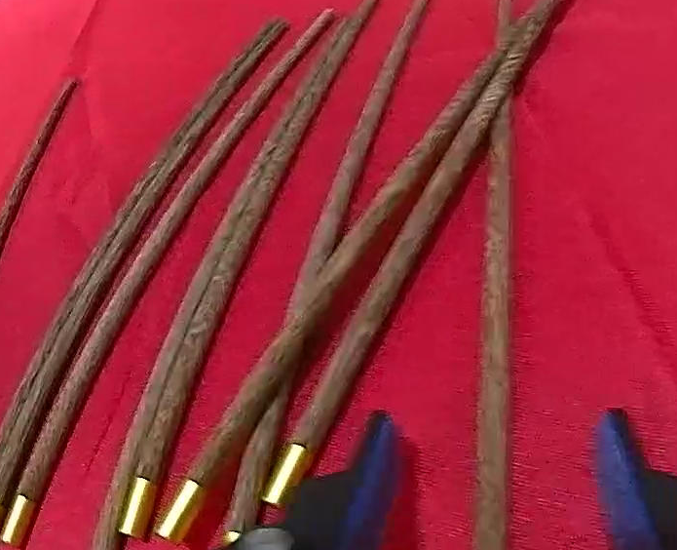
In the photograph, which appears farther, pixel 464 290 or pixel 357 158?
pixel 357 158

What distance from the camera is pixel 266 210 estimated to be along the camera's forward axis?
0.195 metres

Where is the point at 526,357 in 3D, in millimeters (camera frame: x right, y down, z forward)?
(45, 20, 139)

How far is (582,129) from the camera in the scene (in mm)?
180

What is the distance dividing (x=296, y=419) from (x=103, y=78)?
9.68 inches

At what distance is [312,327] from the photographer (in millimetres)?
154

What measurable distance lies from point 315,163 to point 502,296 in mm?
88

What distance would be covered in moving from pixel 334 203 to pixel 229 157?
0.195 feet

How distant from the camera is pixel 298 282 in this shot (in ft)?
0.551

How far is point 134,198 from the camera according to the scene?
8.56 inches

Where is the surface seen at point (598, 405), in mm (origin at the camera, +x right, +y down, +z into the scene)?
(59, 30, 126)

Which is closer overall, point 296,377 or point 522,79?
point 296,377

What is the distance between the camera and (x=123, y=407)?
0.166 metres

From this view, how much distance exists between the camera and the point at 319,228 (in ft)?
0.588

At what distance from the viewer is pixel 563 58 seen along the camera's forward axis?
20.7 centimetres

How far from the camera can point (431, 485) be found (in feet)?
0.418

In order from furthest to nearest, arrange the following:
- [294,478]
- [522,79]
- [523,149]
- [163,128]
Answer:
[163,128], [522,79], [523,149], [294,478]

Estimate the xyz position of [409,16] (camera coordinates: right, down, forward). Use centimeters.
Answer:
(2.7, -11.4, 24.7)

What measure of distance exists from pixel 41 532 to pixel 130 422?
0.045 metres

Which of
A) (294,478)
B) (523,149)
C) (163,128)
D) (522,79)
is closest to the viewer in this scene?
(294,478)

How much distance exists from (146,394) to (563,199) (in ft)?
0.431

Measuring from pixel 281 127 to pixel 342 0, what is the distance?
0.351ft
